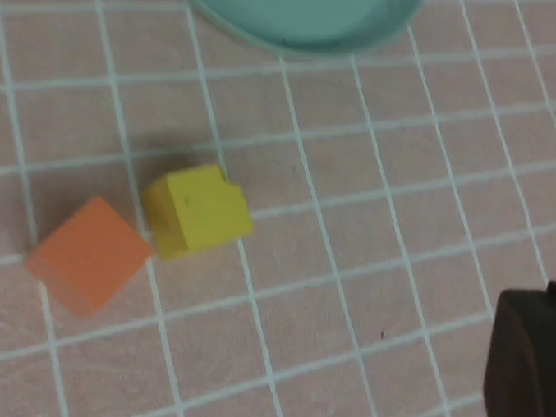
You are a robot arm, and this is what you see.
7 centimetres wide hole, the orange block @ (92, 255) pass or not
yes
